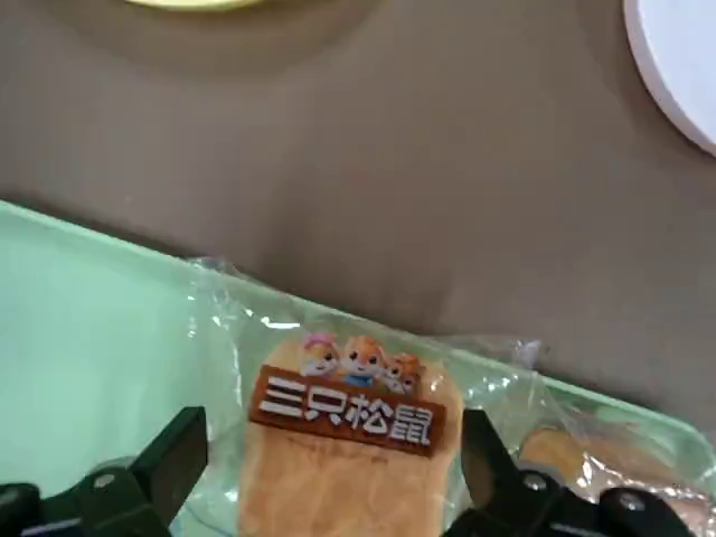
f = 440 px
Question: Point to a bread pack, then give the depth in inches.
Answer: 348,471, 6 inches

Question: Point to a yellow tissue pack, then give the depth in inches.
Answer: no yellow tissue pack in this image

